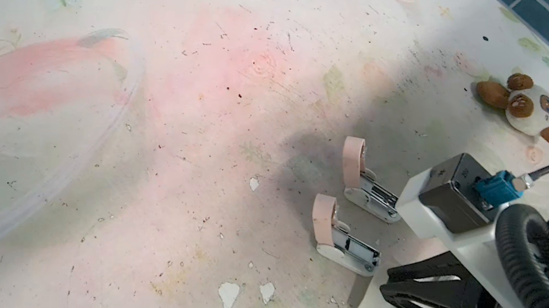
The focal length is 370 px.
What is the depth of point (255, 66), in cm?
44.1
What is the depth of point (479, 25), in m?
0.570
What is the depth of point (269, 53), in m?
0.454
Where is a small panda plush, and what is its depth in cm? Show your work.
Pixel: (531, 107)
Edge pixels: (512, 126), (538, 85)
Span in the image = sqrt((538 - 512)**2 + (126 - 85)**2) = 49 px
Physical span ~ 5.8 cm
Depth = focal length * physical span / span in the image = 370 * 5.8 / 49 = 43.8 cm
